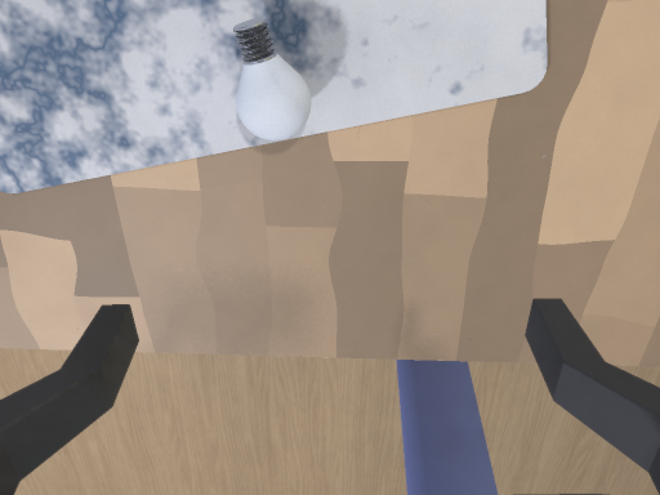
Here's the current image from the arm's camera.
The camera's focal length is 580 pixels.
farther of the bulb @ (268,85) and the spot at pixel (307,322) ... spot at pixel (307,322)
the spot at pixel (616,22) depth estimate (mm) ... 233
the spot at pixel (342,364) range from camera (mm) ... 1438
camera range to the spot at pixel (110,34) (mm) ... 241
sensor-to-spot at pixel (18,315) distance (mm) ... 329
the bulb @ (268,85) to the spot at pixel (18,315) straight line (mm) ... 211
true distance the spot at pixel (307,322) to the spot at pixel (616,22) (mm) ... 205
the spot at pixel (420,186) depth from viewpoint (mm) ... 276
